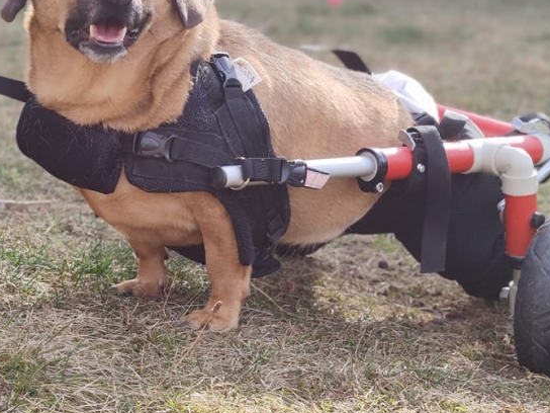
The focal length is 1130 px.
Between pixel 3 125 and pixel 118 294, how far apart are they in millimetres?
2036

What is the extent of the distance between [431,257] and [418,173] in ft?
0.76

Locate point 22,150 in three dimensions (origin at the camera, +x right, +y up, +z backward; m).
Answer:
(-0.67, 0.15, -2.93)

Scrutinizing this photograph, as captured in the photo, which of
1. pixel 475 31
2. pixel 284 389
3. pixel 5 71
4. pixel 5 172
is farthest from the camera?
pixel 475 31

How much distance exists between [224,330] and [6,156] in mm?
1811

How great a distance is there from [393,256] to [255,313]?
0.97m

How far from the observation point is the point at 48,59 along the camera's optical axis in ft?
9.45

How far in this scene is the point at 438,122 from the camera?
3.44 metres

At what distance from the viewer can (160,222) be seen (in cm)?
292

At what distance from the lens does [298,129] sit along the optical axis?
9.97 feet

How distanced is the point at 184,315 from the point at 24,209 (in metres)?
0.99

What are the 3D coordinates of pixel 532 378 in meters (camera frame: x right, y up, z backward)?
(0.68, -0.45, -3.04)

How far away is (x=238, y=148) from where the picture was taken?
284cm

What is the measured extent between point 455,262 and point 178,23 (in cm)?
109

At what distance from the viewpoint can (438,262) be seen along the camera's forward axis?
3115 millimetres

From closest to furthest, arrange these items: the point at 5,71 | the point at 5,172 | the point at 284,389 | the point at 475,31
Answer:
the point at 284,389, the point at 5,172, the point at 5,71, the point at 475,31

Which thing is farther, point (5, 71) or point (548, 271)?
point (5, 71)

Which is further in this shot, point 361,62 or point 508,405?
point 361,62

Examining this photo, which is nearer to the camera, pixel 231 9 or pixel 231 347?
pixel 231 347

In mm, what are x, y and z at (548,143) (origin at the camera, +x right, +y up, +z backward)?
(821, 191, -3462)

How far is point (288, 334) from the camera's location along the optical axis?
10.1 feet

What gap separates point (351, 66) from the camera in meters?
3.76

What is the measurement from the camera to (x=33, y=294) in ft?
9.96
